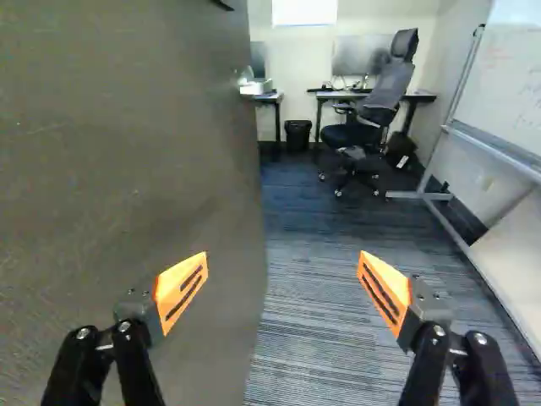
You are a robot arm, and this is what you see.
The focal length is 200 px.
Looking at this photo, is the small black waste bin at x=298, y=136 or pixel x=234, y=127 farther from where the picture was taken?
The small black waste bin at x=298, y=136.
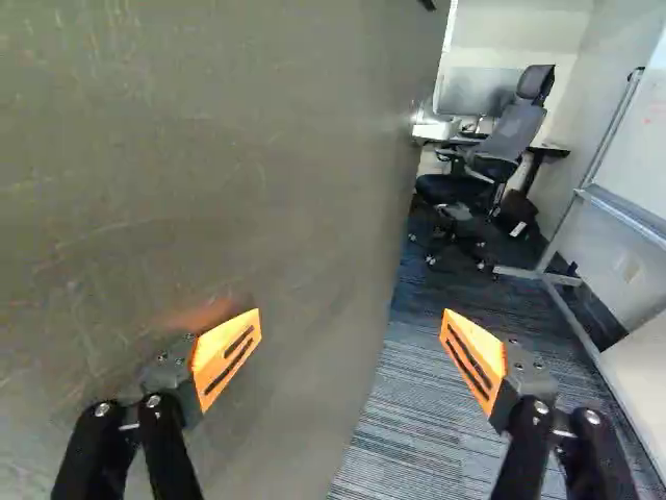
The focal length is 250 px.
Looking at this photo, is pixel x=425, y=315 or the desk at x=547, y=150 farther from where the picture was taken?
The desk at x=547, y=150.
